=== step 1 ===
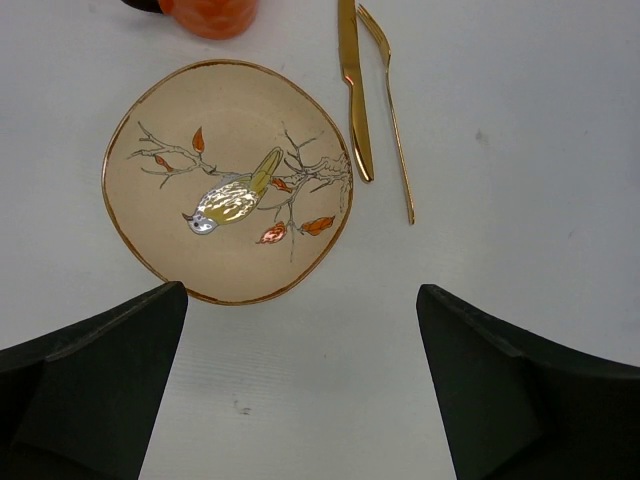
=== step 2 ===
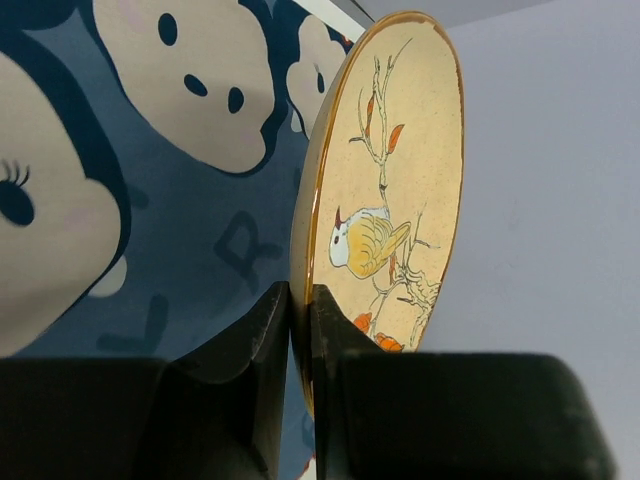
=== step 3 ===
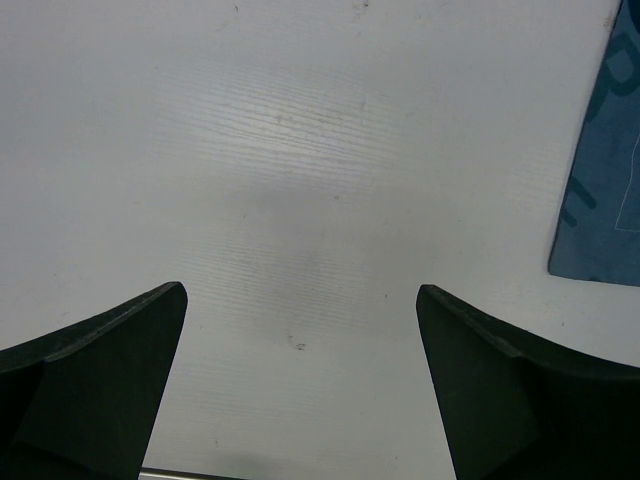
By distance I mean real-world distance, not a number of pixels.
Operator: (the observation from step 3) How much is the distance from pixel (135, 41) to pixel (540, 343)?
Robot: The distance of pixel (135, 41) from pixel (540, 343) is about 32.0 cm.
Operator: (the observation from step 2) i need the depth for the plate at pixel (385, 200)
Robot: The plate at pixel (385, 200) lies at roughly 20.2 cm from the camera.
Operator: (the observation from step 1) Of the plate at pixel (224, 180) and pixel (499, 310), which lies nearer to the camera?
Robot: Of the plate at pixel (224, 180) and pixel (499, 310), nearest the camera position is the plate at pixel (224, 180).
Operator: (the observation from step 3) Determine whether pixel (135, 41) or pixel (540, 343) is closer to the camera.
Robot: Of the two, pixel (135, 41) and pixel (540, 343), the one nearest the camera is pixel (540, 343).
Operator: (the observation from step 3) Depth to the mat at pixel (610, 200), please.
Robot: The mat at pixel (610, 200) is at a depth of 32.2 cm.
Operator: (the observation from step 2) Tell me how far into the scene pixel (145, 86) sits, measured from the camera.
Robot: From the lens, pixel (145, 86) is about 20.9 cm away.
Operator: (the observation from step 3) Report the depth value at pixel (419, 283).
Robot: The range from the camera to pixel (419, 283) is 32.8 cm.
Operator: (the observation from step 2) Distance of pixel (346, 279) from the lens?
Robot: Seen from the camera, pixel (346, 279) lies at a depth of 18.5 cm.
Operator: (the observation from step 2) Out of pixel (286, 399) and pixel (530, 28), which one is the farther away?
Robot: Of pixel (286, 399) and pixel (530, 28), the more distant from the viewpoint is pixel (530, 28).
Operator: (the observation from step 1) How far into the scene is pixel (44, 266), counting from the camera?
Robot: Pixel (44, 266) is at a depth of 30.7 cm.
